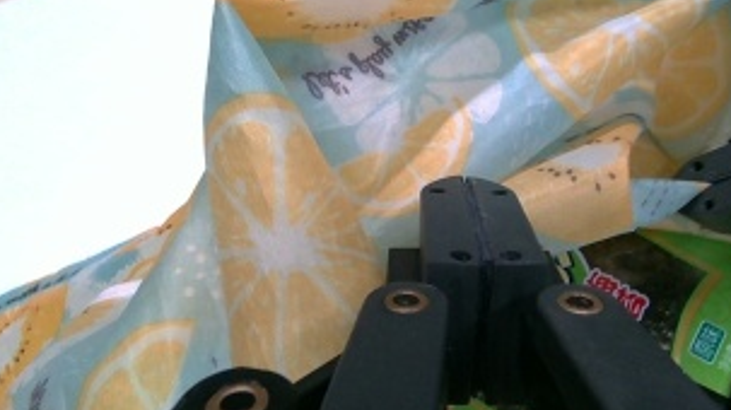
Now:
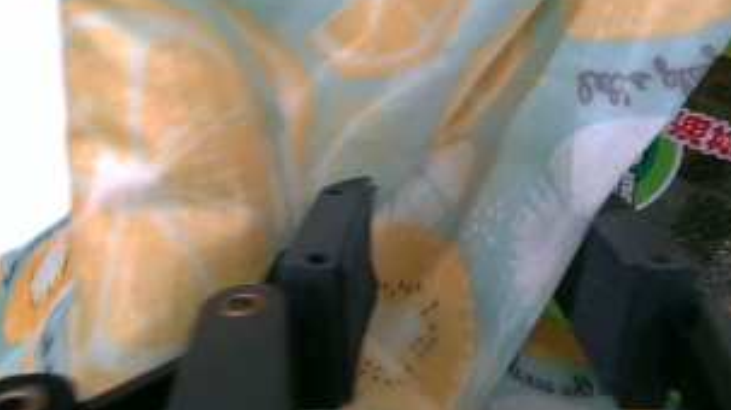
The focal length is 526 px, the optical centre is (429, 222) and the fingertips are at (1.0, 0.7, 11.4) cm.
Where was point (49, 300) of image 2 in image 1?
[1, 387]
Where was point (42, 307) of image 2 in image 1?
out of view
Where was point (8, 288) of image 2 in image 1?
out of view
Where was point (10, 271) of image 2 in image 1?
out of view
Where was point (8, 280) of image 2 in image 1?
out of view
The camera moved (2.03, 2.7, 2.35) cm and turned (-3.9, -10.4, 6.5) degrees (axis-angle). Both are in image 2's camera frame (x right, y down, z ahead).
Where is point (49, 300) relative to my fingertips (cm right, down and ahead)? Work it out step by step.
In image 1: (1, 387)
Lens distortion: small
With the camera's turn undone = (1, 387) rotated by (3.9, 10.4, -6.5) degrees = (163, 368)
Shift in x = 163 - 49 = 114 px
Pixels from centre = 163 - 429 = -266 px
Depth = (focal length * move right - pixels from centre * move ahead) / shift = (526 * 2.03 - (-266) * 2.35) / 114 = (1067.78 - (-625.1)) / 114 = 1692.88 / 114 = 14.8 cm
Right of the camera = (x - centre x) * depth / focal length = (49 - 429) * 14.8 / 526 = -10.7 cm
Down from the camera = (y - centre y) * depth / focal length = (300 - 222) * 14.8 / 526 = 2.2 cm
Offset = (right, down, depth) - fingertips = (-10.7, 2.2, 14.8) - (1.0, 0.7, 11.4) = (-11.7, 1.5, 3.4) cm
Between the fingers? no
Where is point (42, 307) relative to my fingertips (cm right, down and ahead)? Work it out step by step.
In image 1: out of view, so can't triangulate
Depth by eye ≈ 15.0 cm
Right of the camera ≈ -11.2 cm
Down from the camera ≈ 2.5 cm
Offset = (right, down, depth) - fingertips = (-11.2, 2.5, 15.0) - (1.0, 0.7, 11.4) = (-12.2, 1.8, 3.6) cm
Between the fingers? no
